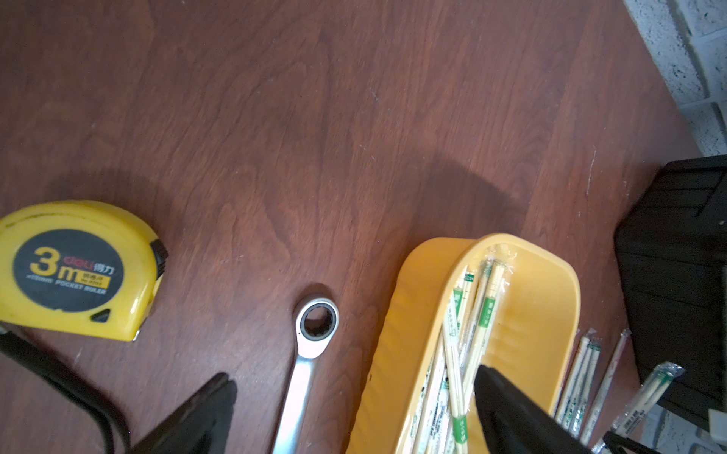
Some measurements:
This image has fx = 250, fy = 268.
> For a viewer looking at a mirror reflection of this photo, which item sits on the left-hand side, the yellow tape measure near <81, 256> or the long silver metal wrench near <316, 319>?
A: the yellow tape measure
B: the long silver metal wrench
B
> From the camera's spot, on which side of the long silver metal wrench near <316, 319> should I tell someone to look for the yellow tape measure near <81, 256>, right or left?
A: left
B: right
A
